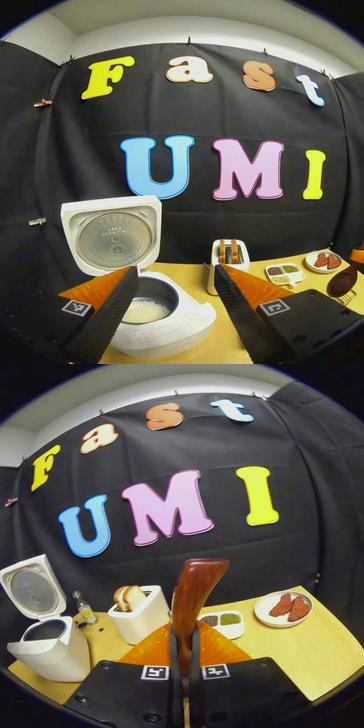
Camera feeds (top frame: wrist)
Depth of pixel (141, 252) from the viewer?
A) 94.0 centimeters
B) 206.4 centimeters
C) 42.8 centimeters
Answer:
C
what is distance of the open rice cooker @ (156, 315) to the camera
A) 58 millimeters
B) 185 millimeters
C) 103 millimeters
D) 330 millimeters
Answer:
D
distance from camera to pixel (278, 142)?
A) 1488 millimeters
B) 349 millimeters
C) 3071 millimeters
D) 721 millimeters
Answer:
D
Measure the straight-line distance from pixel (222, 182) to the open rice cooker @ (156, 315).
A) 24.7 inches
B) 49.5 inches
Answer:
A
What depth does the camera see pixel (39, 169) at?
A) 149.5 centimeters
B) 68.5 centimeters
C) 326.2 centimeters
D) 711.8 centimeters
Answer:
B
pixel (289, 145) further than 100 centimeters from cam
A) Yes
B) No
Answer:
B
